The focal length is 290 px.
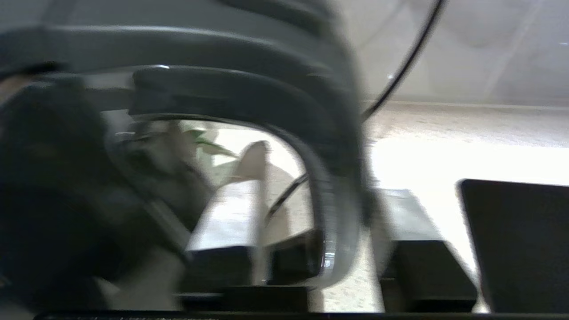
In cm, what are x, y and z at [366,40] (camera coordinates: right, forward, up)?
(7.1, 25.3, 10.8)

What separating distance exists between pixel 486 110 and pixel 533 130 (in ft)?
0.165

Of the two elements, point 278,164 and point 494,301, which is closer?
point 494,301

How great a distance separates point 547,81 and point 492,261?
16.7 cm

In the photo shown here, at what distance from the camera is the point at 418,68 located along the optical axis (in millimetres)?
262

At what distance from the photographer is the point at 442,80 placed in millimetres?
268

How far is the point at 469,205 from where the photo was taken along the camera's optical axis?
263 mm

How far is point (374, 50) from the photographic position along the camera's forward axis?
25.8 centimetres

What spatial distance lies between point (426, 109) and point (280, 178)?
166 millimetres

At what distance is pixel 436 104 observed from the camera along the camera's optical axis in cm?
28.8

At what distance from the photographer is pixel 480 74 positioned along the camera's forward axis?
0.259 meters

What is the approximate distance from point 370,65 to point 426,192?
0.133m

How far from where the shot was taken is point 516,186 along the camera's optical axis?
26.9 centimetres

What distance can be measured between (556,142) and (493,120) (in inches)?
2.57

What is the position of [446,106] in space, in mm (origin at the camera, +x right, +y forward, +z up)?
(161, 287, 58)

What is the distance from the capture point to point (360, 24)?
243 mm

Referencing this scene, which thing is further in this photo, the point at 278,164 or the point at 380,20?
the point at 278,164

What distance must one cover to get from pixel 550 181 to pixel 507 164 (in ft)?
0.121

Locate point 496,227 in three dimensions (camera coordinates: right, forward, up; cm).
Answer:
(18.3, 24.8, -5.6)

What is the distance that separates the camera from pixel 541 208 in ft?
0.835
